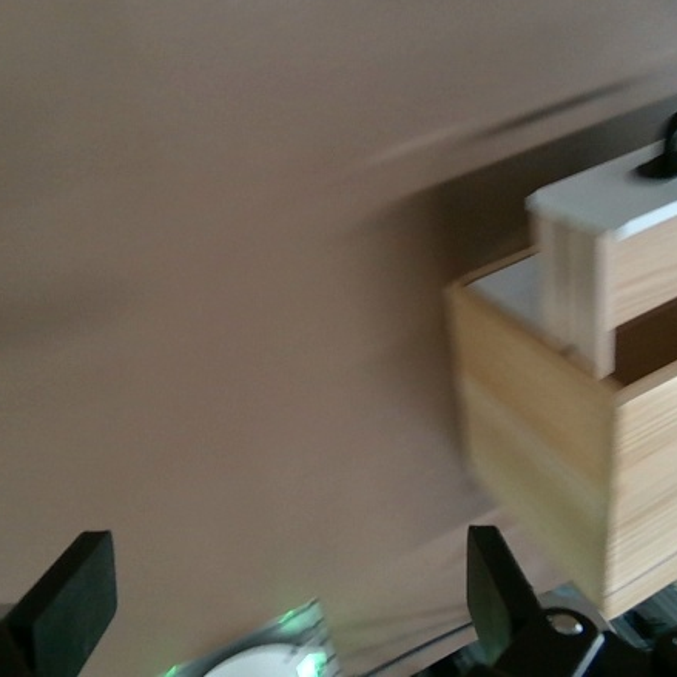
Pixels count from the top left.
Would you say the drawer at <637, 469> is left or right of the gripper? Right.
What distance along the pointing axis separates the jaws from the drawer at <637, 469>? 0.250 m.
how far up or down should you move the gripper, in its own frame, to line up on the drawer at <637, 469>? 0.070 m down.
